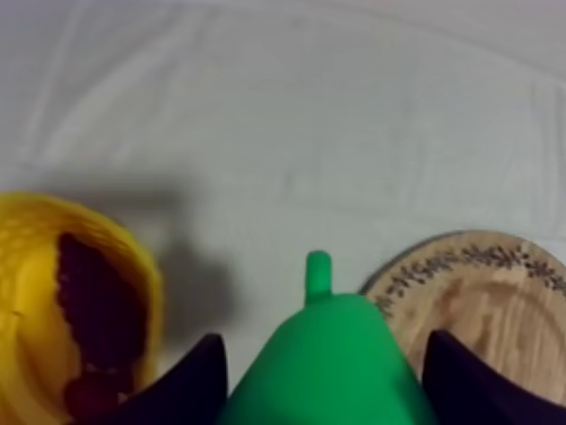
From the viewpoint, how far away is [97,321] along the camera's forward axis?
12.46 inches

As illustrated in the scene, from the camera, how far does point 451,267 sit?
1.270 ft

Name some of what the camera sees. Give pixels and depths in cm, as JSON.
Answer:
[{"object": "basket", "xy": [5, 283], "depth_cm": 33.3}]

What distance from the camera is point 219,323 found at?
366 mm

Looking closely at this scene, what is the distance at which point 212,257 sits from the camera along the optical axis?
1.243ft

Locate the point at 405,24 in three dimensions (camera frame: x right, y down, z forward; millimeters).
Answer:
(136, -216, 451)

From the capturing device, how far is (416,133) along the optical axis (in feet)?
1.39

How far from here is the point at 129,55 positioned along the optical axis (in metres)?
0.41

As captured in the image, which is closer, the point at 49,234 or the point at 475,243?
the point at 49,234

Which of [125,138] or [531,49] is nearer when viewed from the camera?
[125,138]

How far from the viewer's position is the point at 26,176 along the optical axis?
378 millimetres

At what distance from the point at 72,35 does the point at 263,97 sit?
23.2 centimetres

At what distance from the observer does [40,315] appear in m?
0.34

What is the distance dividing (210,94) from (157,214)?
127 millimetres

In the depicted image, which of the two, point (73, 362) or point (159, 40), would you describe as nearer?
point (73, 362)

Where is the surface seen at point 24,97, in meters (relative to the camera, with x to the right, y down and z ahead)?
(-0.278, -0.122, 0.395)

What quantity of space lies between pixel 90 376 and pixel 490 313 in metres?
0.37

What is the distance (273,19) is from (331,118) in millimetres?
131
